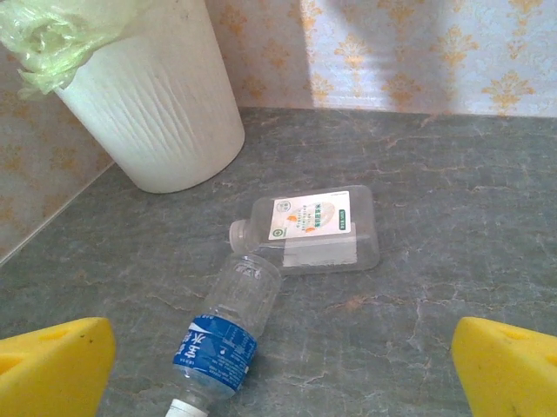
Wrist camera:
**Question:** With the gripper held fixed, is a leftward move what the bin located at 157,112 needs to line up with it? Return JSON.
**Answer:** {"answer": false}

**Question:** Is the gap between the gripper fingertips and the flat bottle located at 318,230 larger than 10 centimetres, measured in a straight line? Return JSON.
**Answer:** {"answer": true}

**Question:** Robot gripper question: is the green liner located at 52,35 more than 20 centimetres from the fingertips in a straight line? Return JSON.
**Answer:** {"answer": true}

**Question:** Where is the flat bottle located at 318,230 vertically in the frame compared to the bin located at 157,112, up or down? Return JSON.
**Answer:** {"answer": "down"}

